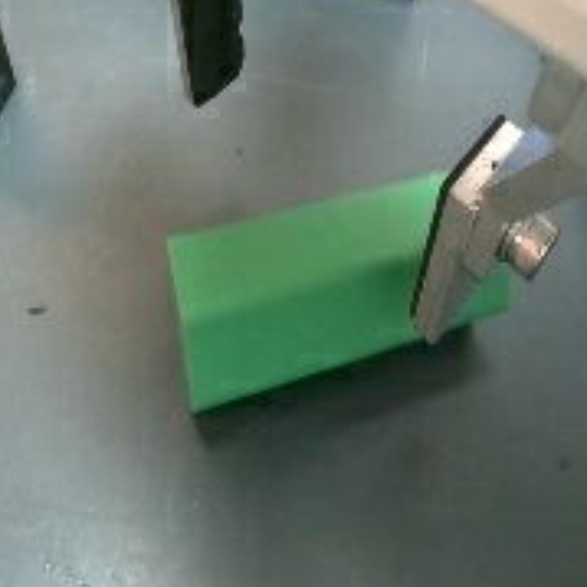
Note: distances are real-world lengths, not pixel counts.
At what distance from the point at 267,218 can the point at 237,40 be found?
0.170 feet

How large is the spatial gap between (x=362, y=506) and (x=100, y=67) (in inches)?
7.06

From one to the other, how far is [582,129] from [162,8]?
219 millimetres

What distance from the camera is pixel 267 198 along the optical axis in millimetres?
198

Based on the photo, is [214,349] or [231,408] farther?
[231,408]

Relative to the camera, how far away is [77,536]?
136 millimetres

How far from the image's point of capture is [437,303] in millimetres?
130

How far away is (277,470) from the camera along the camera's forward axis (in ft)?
0.49

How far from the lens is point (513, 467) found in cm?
15.6

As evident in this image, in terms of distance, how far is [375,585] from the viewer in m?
0.14

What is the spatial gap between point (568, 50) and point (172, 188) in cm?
15.4

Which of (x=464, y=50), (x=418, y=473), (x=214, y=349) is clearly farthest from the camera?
(x=464, y=50)

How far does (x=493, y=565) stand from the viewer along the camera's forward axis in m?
0.14

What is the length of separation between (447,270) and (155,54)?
16.9cm

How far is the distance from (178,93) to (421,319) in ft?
0.46

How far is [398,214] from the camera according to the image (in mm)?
149

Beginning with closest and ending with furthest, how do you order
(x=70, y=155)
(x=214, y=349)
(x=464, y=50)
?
(x=214, y=349)
(x=70, y=155)
(x=464, y=50)

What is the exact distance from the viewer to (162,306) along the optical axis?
0.17m

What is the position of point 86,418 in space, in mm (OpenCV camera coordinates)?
(-61, 28, 151)

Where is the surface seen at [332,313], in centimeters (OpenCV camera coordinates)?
(1.1, 0.4, 14.0)

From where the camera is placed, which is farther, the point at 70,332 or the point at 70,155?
the point at 70,155

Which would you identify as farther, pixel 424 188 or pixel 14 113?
pixel 14 113

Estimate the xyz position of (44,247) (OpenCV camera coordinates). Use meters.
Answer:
(-0.087, -0.012, 0.178)
